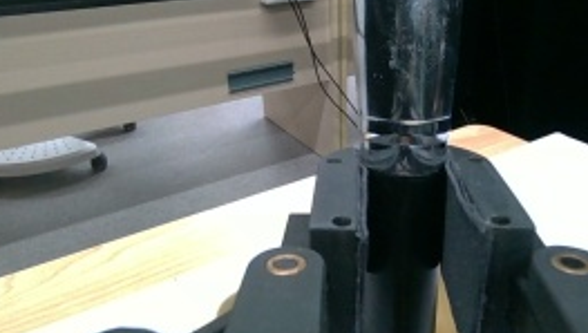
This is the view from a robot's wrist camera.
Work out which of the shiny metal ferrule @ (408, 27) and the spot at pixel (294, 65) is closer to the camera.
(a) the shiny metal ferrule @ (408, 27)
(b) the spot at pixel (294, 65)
(a)
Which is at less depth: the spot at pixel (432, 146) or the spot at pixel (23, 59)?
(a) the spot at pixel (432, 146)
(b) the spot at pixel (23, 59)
(a)
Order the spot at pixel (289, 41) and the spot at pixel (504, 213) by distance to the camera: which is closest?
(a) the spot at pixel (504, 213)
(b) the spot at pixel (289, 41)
(a)
